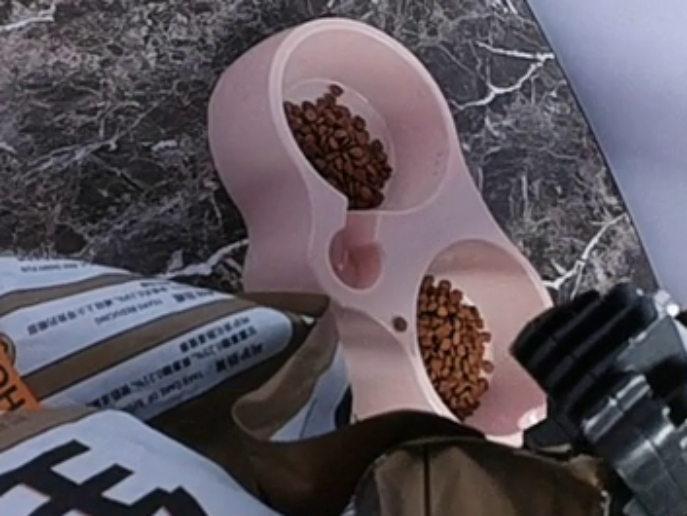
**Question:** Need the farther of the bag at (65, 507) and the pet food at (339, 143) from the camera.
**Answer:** the pet food

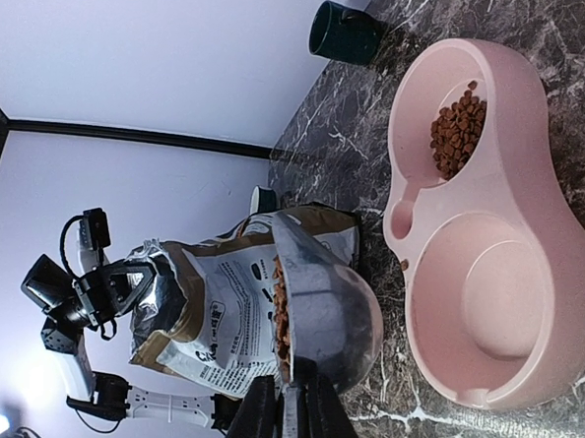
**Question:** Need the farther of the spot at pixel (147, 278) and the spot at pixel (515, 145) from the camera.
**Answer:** the spot at pixel (147, 278)

